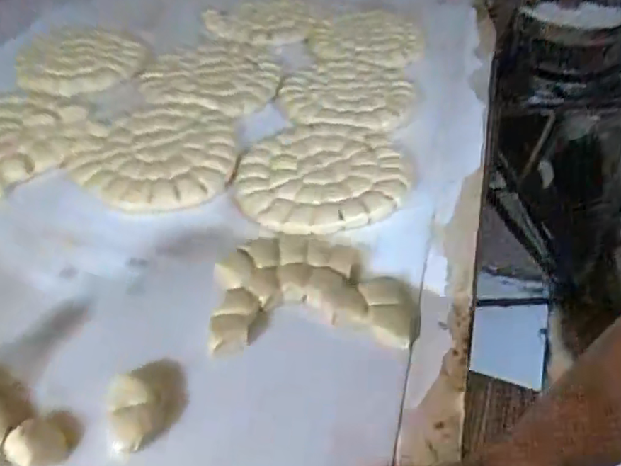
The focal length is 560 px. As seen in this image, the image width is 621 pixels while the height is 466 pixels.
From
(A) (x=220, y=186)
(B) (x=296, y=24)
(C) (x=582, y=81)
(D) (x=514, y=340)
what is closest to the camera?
(A) (x=220, y=186)

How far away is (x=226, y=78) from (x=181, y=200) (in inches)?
14.42

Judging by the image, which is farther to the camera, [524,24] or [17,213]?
[524,24]

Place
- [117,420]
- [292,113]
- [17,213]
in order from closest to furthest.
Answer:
1. [117,420]
2. [17,213]
3. [292,113]

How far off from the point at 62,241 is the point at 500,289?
5.112 ft

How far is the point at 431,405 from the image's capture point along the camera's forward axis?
23.87 inches

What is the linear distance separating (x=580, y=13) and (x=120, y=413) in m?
1.59

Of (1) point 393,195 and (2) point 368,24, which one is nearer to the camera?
(1) point 393,195

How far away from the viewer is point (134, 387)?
1.875 ft

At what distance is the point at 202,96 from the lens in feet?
3.49

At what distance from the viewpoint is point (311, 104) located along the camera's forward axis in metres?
1.03

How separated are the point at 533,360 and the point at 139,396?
1790mm

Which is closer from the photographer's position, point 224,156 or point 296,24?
point 224,156

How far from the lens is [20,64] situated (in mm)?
1184

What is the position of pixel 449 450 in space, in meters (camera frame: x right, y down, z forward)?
(0.141, 0.222, 0.569)

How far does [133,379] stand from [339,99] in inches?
27.06

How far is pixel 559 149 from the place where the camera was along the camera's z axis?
1.96 meters

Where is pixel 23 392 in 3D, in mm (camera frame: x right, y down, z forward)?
(-313, 174, 609)

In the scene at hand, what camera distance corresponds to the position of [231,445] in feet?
1.90

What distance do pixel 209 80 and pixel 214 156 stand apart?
24.4 cm

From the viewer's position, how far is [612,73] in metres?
1.69

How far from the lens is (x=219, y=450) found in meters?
0.57

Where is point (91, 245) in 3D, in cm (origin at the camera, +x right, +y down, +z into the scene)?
(-30.3, 1.7, 77.4)
